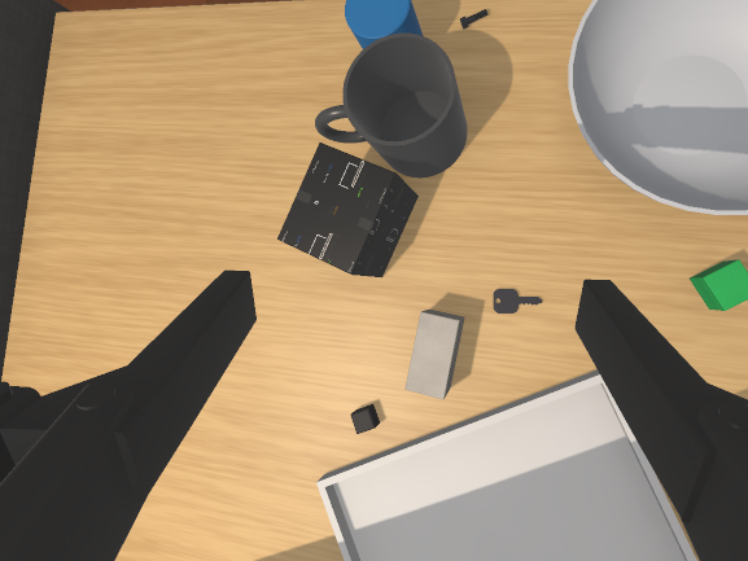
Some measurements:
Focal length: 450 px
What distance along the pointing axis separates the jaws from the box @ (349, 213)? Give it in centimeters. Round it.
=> Around 21 cm
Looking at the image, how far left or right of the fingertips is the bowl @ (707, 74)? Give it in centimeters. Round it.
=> 23 cm right
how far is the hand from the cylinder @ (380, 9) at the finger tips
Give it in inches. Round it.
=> Around 12 in
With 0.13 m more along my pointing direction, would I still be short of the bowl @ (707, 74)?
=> Yes
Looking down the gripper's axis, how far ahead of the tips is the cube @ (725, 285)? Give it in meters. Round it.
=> Around 0.20 m
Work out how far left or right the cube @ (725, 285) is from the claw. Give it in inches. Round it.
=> 9 in right
